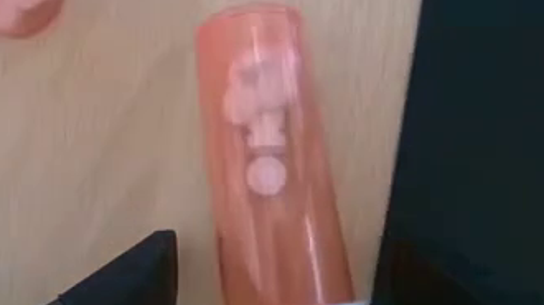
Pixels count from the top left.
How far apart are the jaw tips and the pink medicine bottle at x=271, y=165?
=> 0.8 in.
